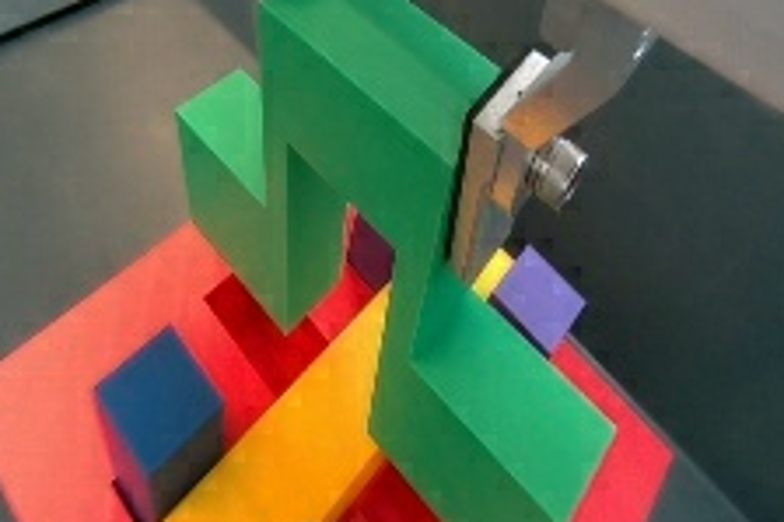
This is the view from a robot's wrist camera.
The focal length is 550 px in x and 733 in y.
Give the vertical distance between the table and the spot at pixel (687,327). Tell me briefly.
It's 50 mm up.
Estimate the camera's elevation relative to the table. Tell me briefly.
The camera is at 274 mm.
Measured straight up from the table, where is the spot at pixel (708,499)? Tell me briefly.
Its height is 0 mm.
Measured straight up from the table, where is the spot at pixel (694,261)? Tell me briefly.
Its height is 76 mm.
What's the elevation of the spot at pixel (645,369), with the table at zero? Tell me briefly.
It's 18 mm up.
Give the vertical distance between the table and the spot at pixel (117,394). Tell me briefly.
Its height is 108 mm.
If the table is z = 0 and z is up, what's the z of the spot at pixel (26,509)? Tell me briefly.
It's 54 mm up.
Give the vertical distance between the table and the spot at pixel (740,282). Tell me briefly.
It's 84 mm up.
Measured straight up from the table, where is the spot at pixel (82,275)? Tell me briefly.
It's 0 mm up.
